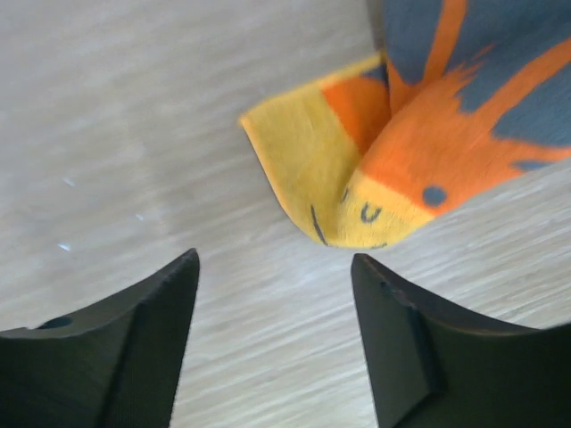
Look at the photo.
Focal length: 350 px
- the small soft orange towel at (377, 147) from gripper fingertips: 0.139 m.
